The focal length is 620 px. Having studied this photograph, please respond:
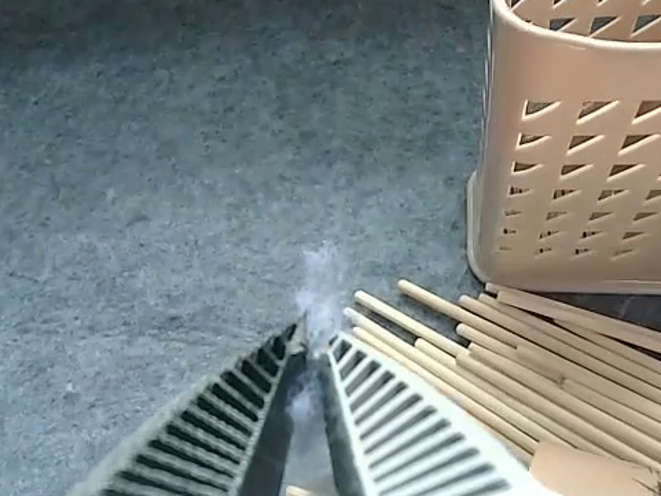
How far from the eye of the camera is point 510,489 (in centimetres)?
8.2

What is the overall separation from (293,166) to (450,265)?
0.105 m

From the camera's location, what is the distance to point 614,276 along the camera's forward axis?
26.9cm

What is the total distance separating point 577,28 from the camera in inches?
9.42

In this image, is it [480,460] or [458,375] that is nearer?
[480,460]

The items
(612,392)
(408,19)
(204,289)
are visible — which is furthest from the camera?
(408,19)

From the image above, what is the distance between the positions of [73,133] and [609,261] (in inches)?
12.21

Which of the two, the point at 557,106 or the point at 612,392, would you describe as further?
the point at 612,392

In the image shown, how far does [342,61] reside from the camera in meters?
0.381

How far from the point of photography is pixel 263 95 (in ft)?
1.235

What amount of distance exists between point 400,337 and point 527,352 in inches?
2.23

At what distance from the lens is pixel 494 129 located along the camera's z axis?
19.9 cm

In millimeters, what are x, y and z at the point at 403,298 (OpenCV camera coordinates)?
(35, 25, 302)

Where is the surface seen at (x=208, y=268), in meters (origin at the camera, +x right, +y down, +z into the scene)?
(-0.064, 0.011, 0.326)

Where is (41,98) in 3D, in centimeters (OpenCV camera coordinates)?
(-18.6, -9.7, 40.1)

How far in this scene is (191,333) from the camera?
1.014 ft

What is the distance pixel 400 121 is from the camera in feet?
1.157

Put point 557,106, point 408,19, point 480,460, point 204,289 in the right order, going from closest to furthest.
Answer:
point 480,460
point 557,106
point 204,289
point 408,19

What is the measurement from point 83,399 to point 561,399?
0.719 feet

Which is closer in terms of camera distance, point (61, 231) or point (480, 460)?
point (480, 460)

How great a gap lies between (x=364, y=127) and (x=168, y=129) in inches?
4.69

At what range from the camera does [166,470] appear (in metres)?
0.089

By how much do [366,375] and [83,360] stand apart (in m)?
0.236
